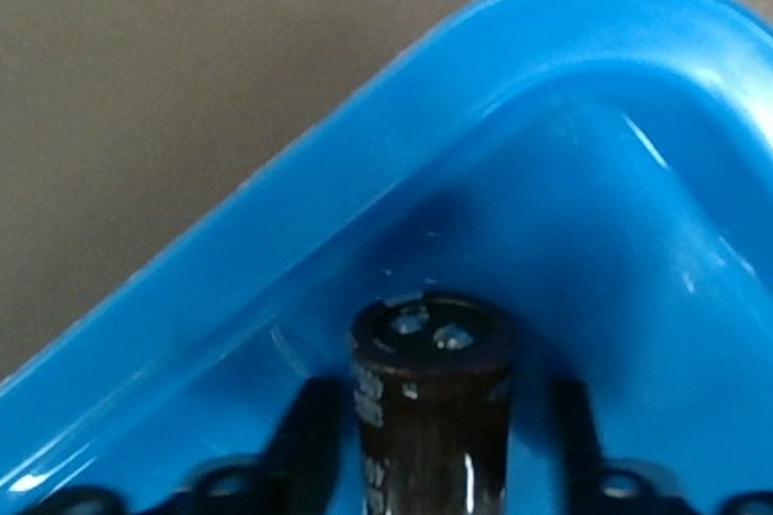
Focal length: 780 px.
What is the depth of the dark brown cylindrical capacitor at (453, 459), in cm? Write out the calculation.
True size: about 2.4 cm
Edges: (362, 459), (506, 459)
Apparent size = 506 - 362 = 144 px
Depth = focal length * true size / apparent size = 780 * 2.4 / 144 = 13.0 cm
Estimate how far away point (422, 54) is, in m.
0.10
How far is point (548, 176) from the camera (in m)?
0.14
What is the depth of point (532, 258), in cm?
14.6
